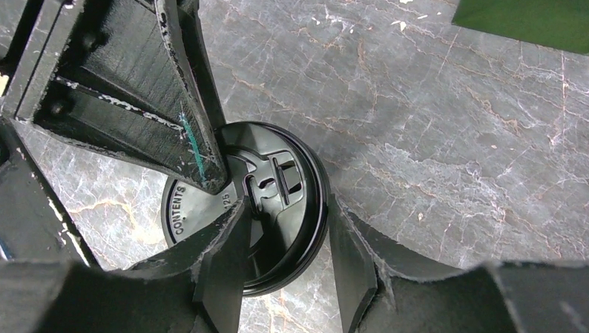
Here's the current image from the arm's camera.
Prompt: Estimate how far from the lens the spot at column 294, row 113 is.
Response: ~27.1 centimetres.

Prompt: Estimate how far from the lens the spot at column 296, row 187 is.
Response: ~14.9 centimetres.

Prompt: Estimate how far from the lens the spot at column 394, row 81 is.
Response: ~26.0 centimetres.

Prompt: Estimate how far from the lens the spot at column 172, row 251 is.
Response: ~8.6 centimetres.

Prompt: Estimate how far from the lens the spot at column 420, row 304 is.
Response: ~4.9 centimetres.

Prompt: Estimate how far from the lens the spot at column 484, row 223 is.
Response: ~22.6 centimetres.

